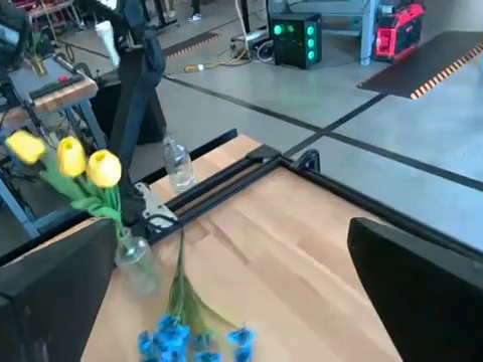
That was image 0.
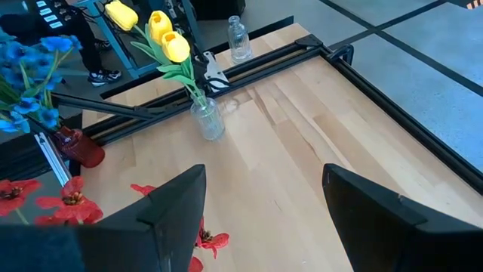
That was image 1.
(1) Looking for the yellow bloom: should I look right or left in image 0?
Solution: left
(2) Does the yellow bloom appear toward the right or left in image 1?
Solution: left
